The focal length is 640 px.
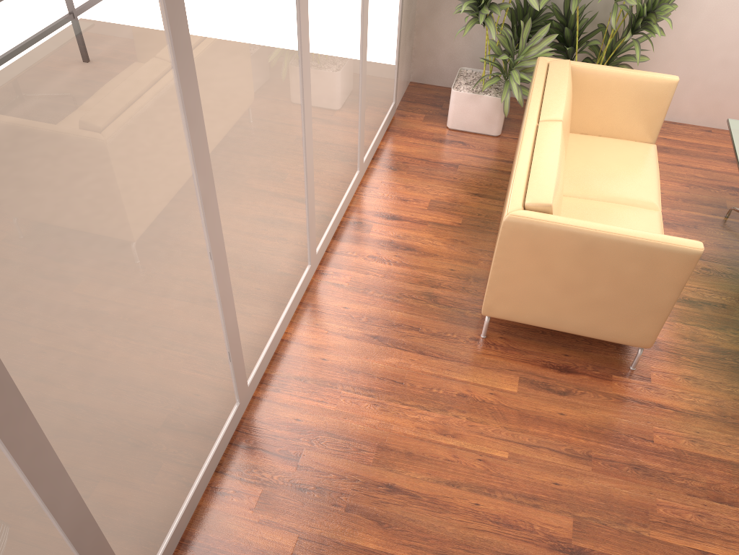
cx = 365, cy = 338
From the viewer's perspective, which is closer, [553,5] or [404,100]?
[553,5]

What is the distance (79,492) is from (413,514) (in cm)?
140

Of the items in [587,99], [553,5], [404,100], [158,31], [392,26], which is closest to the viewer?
[158,31]

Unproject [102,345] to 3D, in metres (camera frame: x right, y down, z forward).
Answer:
(-0.72, 0.02, 1.75)

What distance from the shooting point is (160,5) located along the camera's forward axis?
5.47 ft

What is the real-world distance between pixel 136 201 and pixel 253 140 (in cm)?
82

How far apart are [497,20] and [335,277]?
2.44 meters

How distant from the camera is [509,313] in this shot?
3253 millimetres

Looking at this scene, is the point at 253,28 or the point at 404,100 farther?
the point at 404,100

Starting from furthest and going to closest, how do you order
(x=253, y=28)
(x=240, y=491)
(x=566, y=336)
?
(x=566, y=336) → (x=240, y=491) → (x=253, y=28)

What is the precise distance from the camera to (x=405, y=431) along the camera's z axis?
3004 mm

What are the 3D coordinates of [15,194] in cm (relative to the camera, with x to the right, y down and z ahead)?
(-72, -30, 131)

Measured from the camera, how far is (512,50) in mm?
4492

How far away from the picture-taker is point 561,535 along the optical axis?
2668 mm

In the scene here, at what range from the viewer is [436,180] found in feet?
14.6

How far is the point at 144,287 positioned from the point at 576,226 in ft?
6.15

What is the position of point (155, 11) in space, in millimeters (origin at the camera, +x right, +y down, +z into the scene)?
(-542, -850, 1652)

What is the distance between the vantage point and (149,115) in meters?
1.73

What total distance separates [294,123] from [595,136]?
2.27m

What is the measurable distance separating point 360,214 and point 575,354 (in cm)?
165

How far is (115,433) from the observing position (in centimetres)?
191

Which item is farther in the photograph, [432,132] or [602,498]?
[432,132]

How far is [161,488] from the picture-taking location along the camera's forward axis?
232 centimetres
